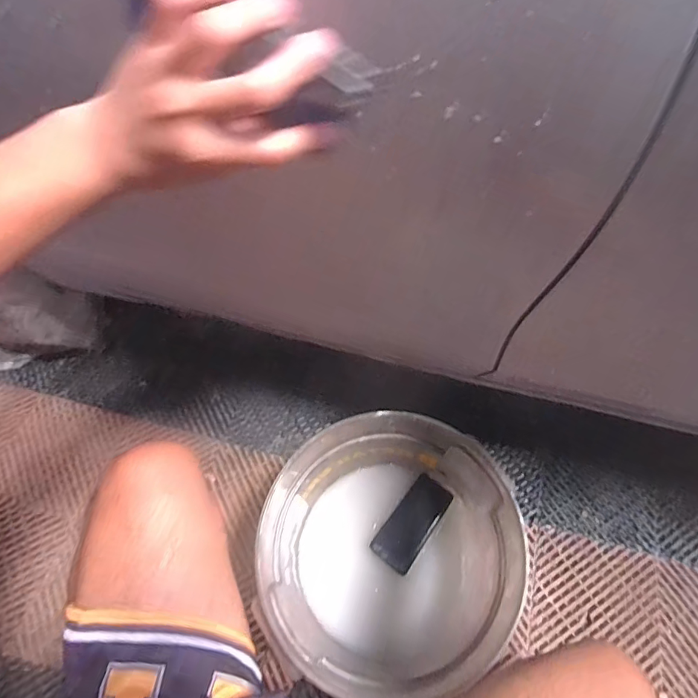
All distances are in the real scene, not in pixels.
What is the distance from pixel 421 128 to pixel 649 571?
825 mm

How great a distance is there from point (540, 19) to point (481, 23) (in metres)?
0.031

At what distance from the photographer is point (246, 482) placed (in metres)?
0.869

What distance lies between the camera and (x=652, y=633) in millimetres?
726

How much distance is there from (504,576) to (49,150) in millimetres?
620

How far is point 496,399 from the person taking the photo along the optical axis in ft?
3.068

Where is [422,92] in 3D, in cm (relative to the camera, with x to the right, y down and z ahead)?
(4.8, -16.4, 29.5)

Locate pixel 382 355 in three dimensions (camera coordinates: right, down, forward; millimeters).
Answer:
(56, 10, 768)

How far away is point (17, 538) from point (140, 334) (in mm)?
414

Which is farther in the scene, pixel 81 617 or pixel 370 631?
pixel 370 631

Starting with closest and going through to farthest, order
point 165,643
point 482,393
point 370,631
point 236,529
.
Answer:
point 165,643 → point 370,631 → point 236,529 → point 482,393

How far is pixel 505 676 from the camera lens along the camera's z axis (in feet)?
1.697

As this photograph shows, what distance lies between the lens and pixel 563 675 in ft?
1.631

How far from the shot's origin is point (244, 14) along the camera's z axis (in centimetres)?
25.5

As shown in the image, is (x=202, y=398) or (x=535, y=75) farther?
(x=202, y=398)

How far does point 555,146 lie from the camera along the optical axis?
0.987 feet

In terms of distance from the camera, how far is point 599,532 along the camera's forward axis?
31.55 inches

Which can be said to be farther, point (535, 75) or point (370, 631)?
point (370, 631)

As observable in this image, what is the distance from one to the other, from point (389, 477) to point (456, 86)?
2.015 feet

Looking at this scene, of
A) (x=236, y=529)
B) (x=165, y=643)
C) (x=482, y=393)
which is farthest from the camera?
(x=482, y=393)

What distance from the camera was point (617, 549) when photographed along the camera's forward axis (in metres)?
0.790

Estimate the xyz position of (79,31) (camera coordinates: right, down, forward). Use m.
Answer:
(-0.185, -0.219, 0.324)

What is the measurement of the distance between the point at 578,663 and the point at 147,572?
1.524 ft
